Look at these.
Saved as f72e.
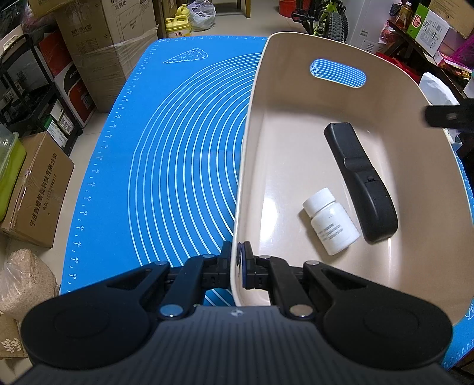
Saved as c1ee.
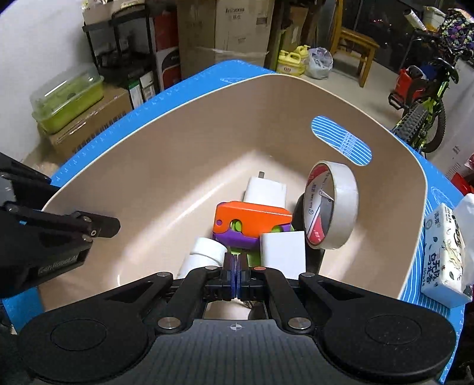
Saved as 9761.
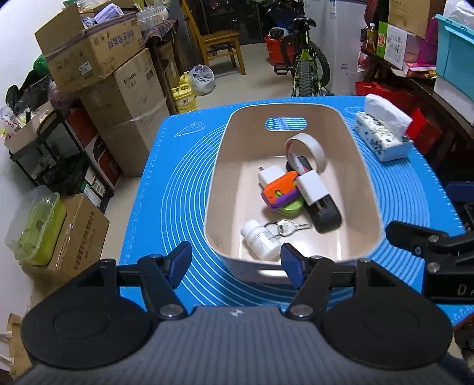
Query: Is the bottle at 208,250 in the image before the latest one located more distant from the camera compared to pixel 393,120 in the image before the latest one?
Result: No
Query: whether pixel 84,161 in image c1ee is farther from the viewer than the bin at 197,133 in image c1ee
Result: Yes
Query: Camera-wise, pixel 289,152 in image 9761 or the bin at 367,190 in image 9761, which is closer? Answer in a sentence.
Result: The bin at 367,190 in image 9761 is closer to the camera.
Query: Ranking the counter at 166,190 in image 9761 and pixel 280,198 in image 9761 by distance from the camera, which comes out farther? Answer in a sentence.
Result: The counter at 166,190 in image 9761 is more distant.
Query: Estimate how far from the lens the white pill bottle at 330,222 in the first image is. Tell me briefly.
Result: Estimated at 19.5 cm.
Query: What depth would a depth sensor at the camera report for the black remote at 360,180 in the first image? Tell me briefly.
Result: 23.6 cm or so.
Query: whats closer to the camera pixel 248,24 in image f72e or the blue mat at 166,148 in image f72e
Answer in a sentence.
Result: That's the blue mat at 166,148 in image f72e.
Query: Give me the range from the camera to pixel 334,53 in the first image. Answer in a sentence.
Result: Its depth is about 22.0 cm.
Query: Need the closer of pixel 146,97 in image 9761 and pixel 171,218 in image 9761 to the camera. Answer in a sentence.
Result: Pixel 171,218 in image 9761 is the nearer one.
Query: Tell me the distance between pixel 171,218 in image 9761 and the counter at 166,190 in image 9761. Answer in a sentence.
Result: They're about 7.9 cm apart.
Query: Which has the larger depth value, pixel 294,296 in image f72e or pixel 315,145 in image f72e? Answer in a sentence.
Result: It's pixel 315,145 in image f72e.
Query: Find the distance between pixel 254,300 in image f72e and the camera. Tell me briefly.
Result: About 18.9 cm from the camera.
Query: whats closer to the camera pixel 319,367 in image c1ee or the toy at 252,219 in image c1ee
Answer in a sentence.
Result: Pixel 319,367 in image c1ee is in front.
